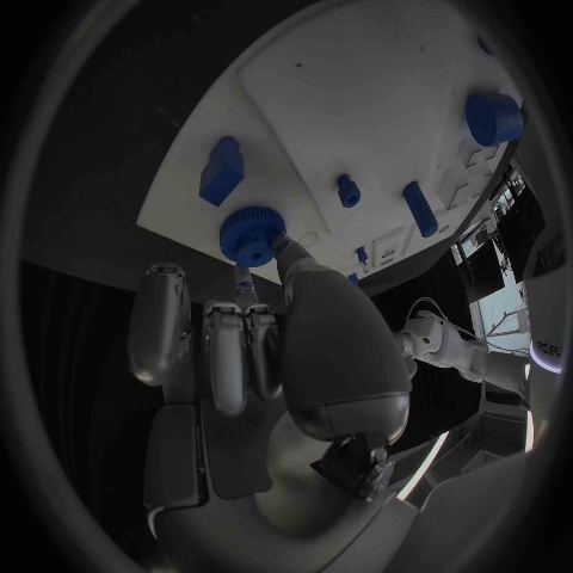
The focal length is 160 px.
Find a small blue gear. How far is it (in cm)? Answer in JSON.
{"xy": [245, 238], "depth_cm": 12.3}
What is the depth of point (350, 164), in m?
0.083
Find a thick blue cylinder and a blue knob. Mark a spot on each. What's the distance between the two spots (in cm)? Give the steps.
Thick blue cylinder: at (412, 193), depth ≈ 9.8 cm
Blue knob: at (349, 193), depth ≈ 8.6 cm
Offset across the image ≈ 6.9 cm
Depth offset = 9.8 - 8.6 = 1.2 cm
Distance = √(offset across the image² + depth offset²) = √(6.9² + 1.2²) = 7.0 cm
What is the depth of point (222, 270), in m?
0.195
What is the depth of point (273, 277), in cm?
24.3
